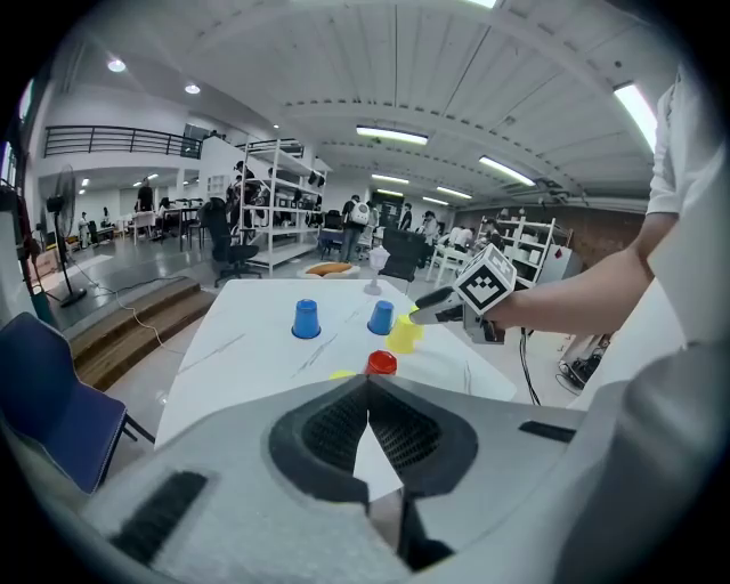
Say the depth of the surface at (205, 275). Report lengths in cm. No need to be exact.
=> 183 cm
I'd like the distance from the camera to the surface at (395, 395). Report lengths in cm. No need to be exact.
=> 8 cm
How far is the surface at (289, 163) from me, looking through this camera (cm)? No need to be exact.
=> 250 cm
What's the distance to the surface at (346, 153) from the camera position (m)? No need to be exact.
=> 4.19 m
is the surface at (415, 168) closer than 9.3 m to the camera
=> yes
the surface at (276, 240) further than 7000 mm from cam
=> no
